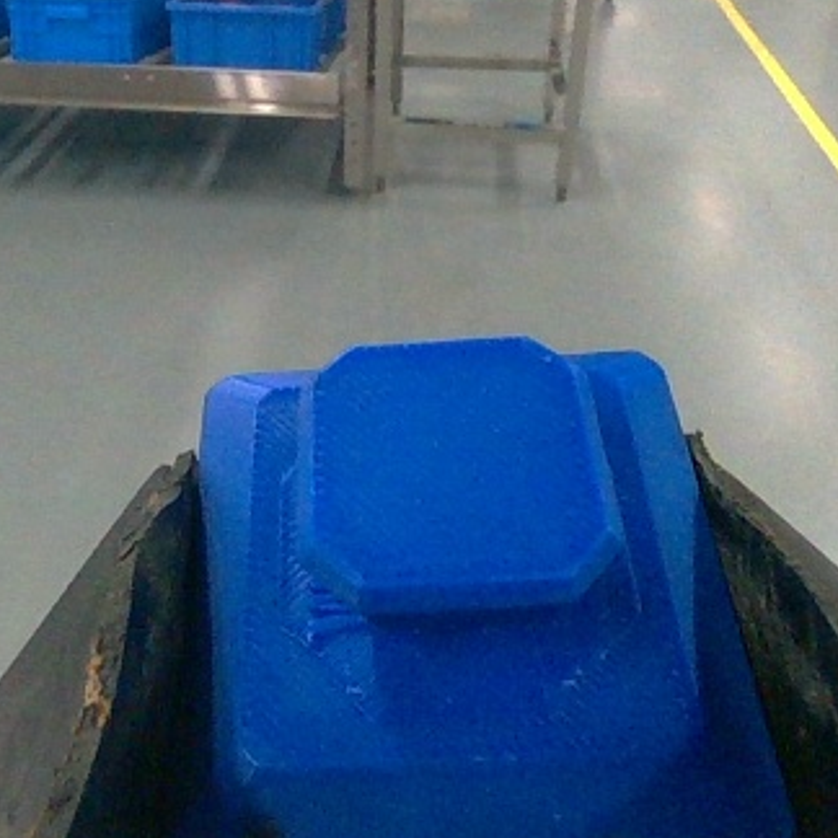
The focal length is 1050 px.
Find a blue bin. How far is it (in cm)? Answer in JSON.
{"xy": [479, 658], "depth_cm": 7.2}
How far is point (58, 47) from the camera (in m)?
2.40
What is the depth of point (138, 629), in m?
0.07
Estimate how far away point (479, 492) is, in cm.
7.6
